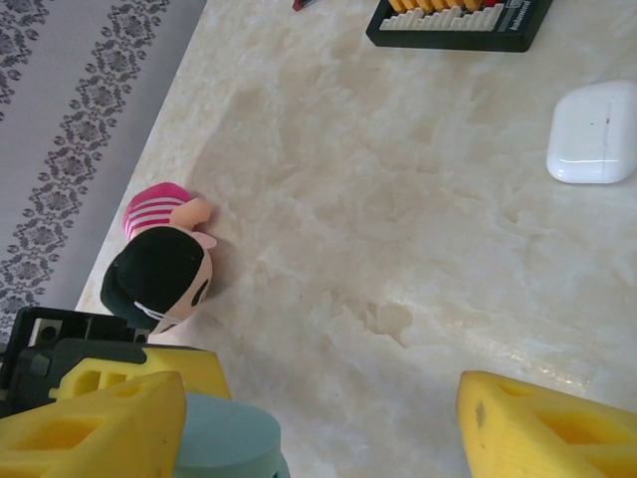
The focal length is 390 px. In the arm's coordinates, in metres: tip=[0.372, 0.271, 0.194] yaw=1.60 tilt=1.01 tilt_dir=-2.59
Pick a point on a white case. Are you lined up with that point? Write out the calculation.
White case: pixel (592, 129)
Spot straight below the gripper: (511, 393)
Error right in the image ≈ 0.072 m
Error up in the image ≈ 0.136 m
Image right, in the arm's axes = (cos(yaw), sin(yaw)) = (cos(1.60), sin(1.60)) = (-0.029, 1.000)
Image up, in the arm's axes = (-sin(yaw), cos(yaw)) = (-1.000, -0.029)
Move = error right × image right + error up × image up = 0.072 × (-0.029, 1.000) + 0.136 × (-1.000, -0.029) = (-0.138, 0.068) m
Goal = tip + move = (0.372, 0.271) + (-0.138, 0.068) = (0.234, 0.339) m
Distance to move = √((-0.138)² + 0.068²) = 0.154 m
Lined up (within 0.02 m)? 0.154 ≥ 0.02, so no
